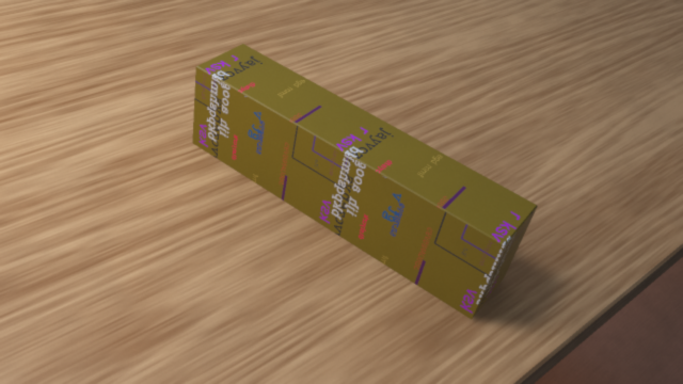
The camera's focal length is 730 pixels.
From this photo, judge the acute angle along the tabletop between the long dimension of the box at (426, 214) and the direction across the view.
approx. 36 deg
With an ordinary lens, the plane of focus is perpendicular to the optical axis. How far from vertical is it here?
approx. 40 deg
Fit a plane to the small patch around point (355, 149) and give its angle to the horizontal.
approx. 1 deg
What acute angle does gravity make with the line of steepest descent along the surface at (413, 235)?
approx. 0 deg
